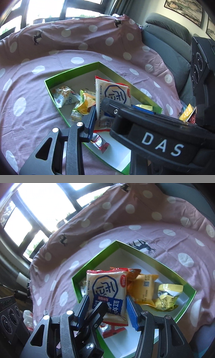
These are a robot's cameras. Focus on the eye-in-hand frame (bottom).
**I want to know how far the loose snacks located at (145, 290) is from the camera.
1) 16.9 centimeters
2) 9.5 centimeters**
1) 16.9 centimeters

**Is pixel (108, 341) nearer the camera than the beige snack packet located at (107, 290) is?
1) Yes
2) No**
2) No

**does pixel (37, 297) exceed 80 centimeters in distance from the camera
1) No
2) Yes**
1) No

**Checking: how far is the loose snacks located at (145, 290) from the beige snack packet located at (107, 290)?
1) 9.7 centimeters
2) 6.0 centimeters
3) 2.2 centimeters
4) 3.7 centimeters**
1) 9.7 centimeters

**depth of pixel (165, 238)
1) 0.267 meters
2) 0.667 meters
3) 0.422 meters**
1) 0.267 meters

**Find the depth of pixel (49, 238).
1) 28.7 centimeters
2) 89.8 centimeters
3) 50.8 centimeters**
3) 50.8 centimeters

